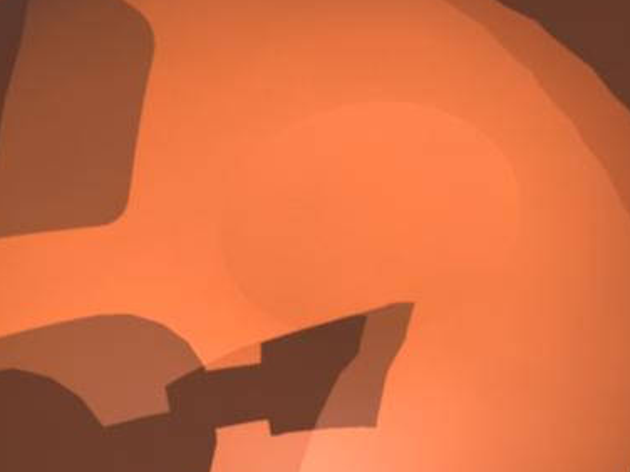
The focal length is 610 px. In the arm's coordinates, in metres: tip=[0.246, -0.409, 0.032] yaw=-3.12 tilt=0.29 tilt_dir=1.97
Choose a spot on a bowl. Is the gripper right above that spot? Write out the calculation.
Bowl: pixel (369, 198)
Where the gripper would land: (290, 220)
Gap right in the picture ~ 0.018 m
Gap up in the picture ~ 0.005 m
Picture right, in the arm's axes = (cos(yaw), sin(yaw)) = (cos(-3.12), sin(-3.12)) = (-1.000, -0.022)
Picture up, in the arm's axes = (-sin(yaw), cos(yaw)) = (0.022, -1.000)
Move = gap right * picture right + gap up * picture up = 0.018 * (-1.000, -0.022) + 0.005 * (0.022, -1.000) = (-0.018, -0.005) m
Target = tip + move = (0.246, -0.409) + (-0.018, -0.005) = (0.228, -0.414) m
Length of the move = sqrt((-0.018)**2 + (-0.005)**2) = 0.019 m
Lined up (within 0.02 m)? 0.019 < 0.02, so yes
